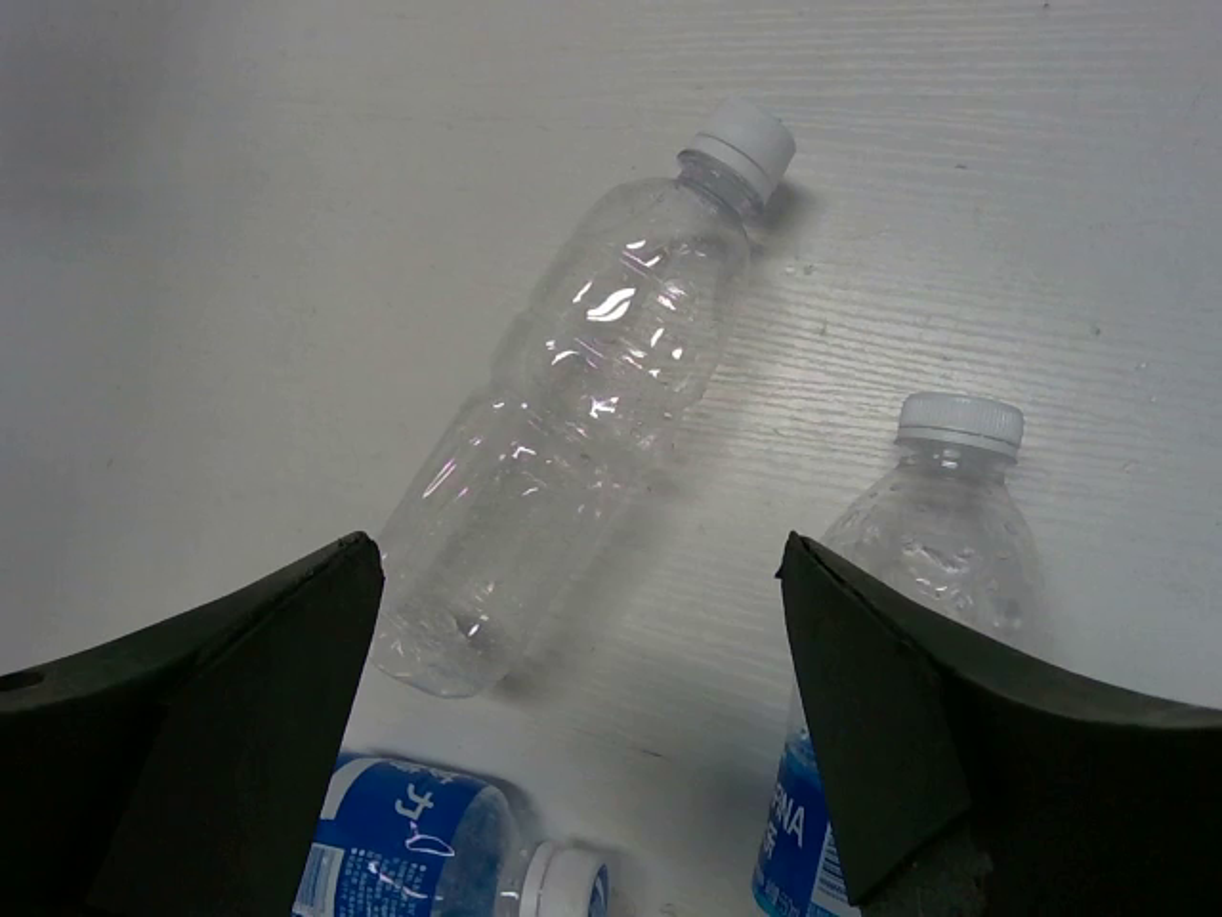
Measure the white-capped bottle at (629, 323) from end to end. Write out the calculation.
Real span ≈ 20.8 cm
Edge pixels: (404, 678), (763, 113)
Apparent span = √((763 − 404)² + (678 − 113)²) = 669 px
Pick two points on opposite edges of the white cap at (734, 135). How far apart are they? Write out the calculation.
Real span ≈ 2.9 cm
Edge pixels: (708, 118), (784, 169)
Apparent span = √((784 − 708)² + (169 − 118)²) = 92 px
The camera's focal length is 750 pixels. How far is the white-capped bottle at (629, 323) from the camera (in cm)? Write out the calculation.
Depth = focal length × real span ÷ apparent span = 750 × 20.8 ÷ 669 = 23.3 cm
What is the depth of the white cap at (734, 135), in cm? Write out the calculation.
Depth = focal length × real span ÷ apparent span = 750 × 2.9 ÷ 92 = 23.6 cm
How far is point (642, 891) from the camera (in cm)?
26.0
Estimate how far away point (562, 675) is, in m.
0.277
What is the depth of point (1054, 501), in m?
0.227
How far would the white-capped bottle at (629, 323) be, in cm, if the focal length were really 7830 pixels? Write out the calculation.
Depth = focal length × real span ÷ apparent span = 7830 × 20.8 ÷ 669 = 243.4 cm
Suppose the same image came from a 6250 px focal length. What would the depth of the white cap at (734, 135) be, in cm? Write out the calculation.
Depth = focal length × real span ÷ apparent span = 6250 × 2.9 ÷ 92 = 197.0 cm
